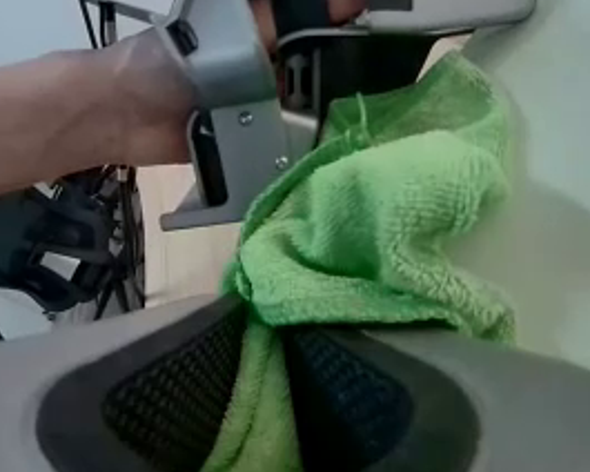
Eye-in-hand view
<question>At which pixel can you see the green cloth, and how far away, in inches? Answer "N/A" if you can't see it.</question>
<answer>(381, 201), 4 inches</answer>
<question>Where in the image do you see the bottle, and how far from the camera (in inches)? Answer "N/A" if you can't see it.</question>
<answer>N/A</answer>
